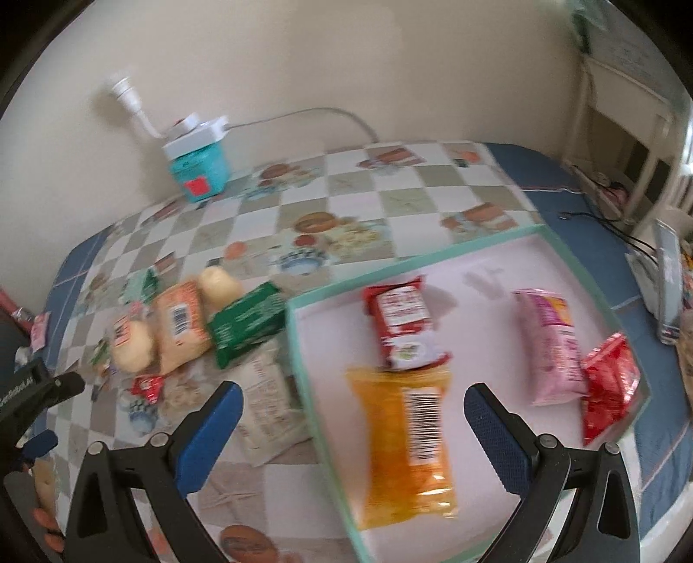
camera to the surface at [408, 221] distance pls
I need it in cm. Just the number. 29.3
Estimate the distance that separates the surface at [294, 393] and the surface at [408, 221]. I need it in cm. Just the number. 22.0
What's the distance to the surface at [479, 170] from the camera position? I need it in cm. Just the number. 34.6
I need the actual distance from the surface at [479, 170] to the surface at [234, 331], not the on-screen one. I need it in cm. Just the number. 40.4
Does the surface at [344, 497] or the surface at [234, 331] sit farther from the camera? surface at [234, 331]
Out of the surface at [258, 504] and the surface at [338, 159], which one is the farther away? surface at [338, 159]
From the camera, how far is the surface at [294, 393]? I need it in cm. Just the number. 19.7
